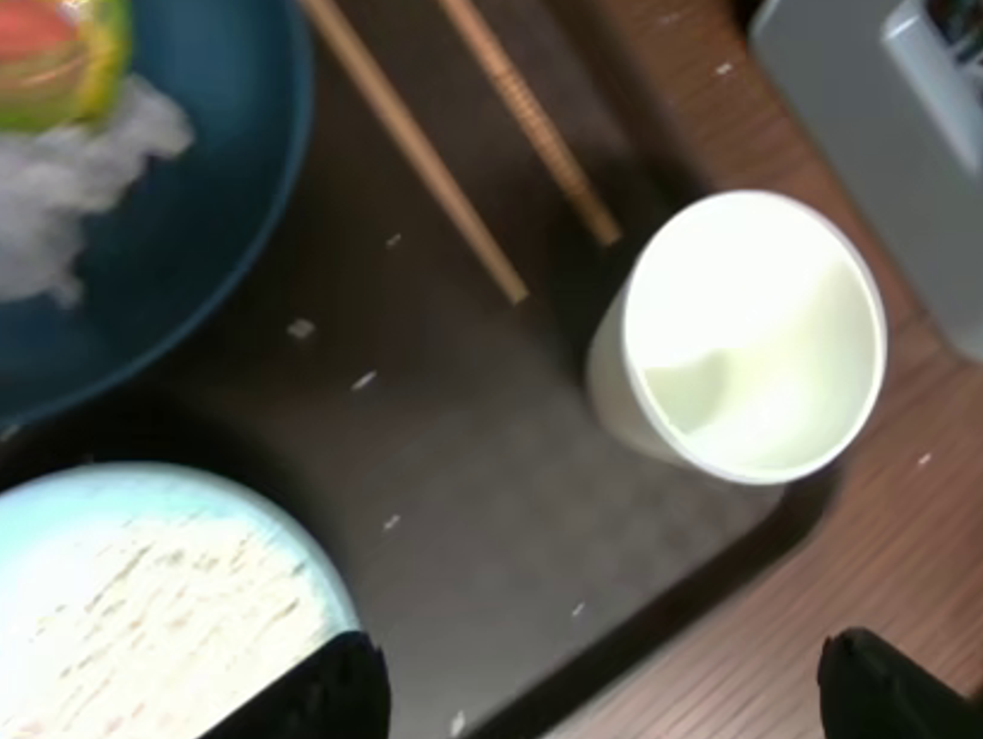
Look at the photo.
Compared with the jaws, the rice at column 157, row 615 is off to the left.
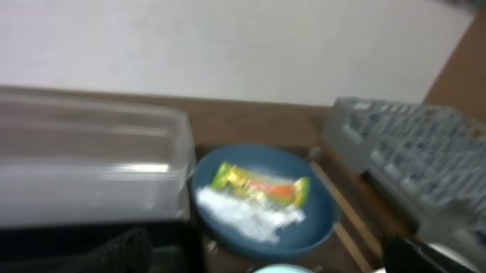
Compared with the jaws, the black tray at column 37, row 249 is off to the left.
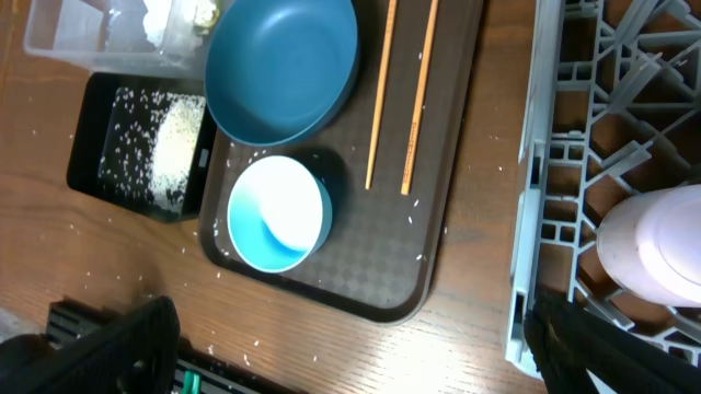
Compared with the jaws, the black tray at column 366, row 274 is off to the right.
